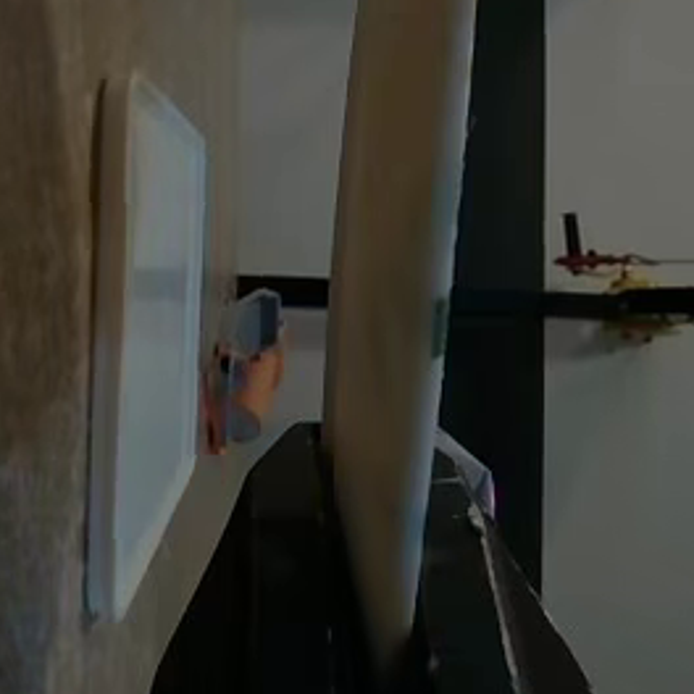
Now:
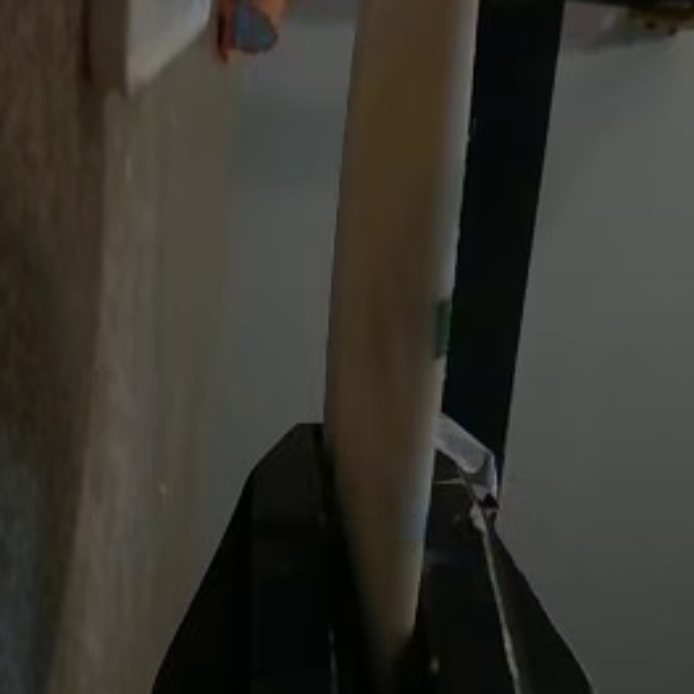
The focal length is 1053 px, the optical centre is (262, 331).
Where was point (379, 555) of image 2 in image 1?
on the gripper
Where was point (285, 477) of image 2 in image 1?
on the gripper
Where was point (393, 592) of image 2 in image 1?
on the gripper
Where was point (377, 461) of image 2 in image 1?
on the gripper
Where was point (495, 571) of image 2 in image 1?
on the gripper
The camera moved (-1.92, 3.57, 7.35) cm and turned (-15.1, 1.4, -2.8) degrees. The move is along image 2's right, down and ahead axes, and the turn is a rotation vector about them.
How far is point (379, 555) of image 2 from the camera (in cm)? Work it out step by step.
Same point in image 1: it moves with the camera, so can't triangulate
Estimated depth ~ 7.1 cm
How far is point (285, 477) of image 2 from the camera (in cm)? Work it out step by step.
Same point in image 1: it moves with the camera, so can't triangulate
Estimated depth ~ 8.4 cm
